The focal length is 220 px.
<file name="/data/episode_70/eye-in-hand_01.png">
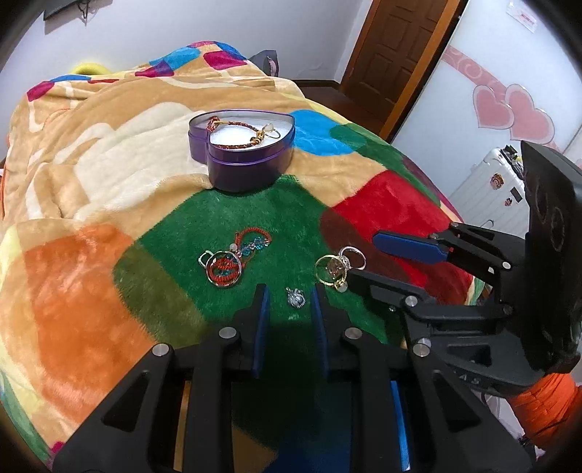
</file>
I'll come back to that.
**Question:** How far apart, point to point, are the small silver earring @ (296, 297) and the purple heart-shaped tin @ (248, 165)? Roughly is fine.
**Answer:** Approx. 92 millimeters

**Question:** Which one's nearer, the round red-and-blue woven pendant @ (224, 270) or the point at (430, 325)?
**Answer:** The point at (430, 325)

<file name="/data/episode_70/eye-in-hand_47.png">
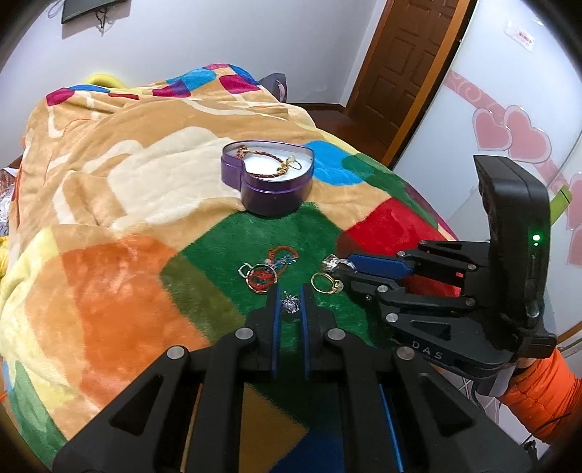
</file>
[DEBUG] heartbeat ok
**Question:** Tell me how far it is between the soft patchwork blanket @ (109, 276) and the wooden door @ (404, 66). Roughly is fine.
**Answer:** Approx. 2044 millimeters

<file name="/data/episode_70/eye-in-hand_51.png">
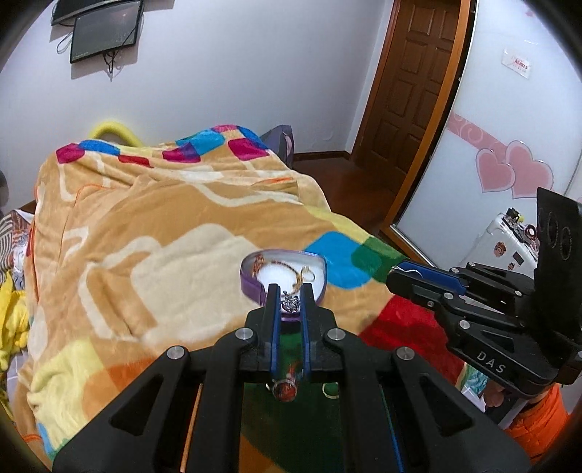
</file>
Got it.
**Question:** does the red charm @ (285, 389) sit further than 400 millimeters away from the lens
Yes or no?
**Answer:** No

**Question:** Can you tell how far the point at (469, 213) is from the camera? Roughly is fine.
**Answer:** Approx. 830 millimeters

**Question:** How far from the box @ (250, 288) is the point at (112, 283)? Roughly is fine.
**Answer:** Approx. 178 millimeters

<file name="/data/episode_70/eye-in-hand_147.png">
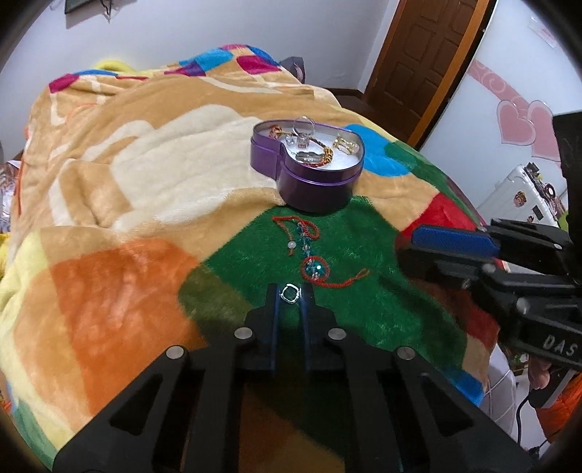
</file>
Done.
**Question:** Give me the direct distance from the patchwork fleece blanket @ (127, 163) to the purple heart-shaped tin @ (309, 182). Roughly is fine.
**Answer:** Approx. 170 millimeters

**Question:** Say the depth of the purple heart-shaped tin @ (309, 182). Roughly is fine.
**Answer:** Approx. 140 millimeters

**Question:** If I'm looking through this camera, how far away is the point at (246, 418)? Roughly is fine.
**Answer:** Approx. 70 millimeters

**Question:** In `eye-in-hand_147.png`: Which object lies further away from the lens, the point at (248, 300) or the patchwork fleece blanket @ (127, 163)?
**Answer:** The patchwork fleece blanket @ (127, 163)

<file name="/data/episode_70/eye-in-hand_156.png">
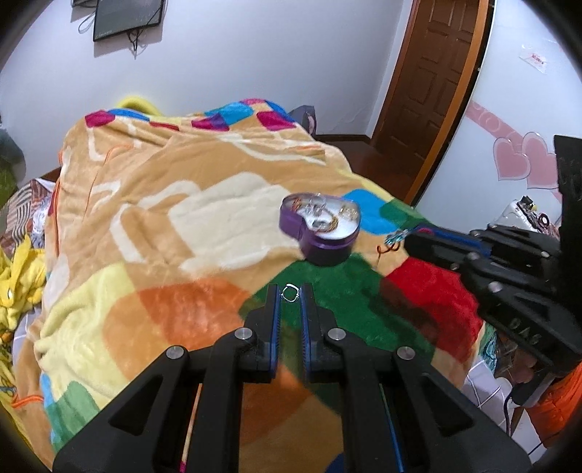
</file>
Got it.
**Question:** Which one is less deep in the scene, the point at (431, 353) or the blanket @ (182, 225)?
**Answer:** The point at (431, 353)

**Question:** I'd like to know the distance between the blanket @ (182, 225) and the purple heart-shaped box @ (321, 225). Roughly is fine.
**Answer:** Approx. 165 millimeters

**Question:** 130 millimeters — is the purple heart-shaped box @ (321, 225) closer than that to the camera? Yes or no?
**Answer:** No

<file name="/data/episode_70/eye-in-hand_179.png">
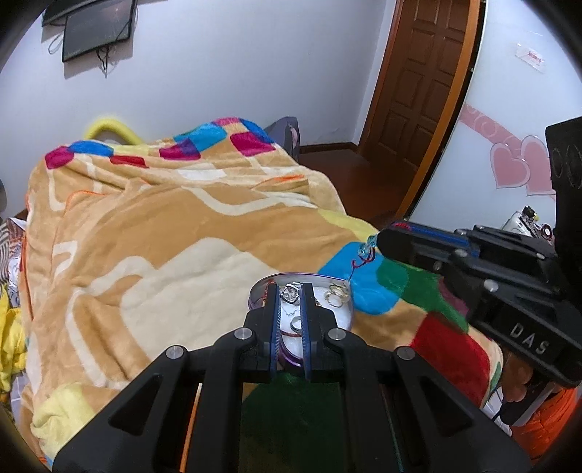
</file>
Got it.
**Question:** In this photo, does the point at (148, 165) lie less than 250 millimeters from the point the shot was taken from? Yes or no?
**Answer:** No

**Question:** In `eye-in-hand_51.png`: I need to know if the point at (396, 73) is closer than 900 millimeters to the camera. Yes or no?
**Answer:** No

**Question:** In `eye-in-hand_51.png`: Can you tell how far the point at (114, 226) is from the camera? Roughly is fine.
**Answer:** Approx. 254 millimeters

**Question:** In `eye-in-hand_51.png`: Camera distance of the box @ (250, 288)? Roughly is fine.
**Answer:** Approx. 235 millimeters

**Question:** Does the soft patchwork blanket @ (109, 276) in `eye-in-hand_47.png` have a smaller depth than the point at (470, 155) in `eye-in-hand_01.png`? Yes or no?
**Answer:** Yes

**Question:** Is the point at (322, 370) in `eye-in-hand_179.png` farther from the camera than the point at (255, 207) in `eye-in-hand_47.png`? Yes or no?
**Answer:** No

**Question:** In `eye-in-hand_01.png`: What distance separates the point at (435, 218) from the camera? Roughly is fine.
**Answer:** Approx. 196 millimeters

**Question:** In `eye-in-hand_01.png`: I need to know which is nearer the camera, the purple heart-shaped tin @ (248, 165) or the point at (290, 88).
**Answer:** The purple heart-shaped tin @ (248, 165)

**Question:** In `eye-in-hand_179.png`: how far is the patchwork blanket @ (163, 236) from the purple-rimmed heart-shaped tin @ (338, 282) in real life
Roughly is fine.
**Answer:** Approx. 206 millimeters

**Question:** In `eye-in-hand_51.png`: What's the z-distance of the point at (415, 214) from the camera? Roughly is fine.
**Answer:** Approx. 1126 millimeters

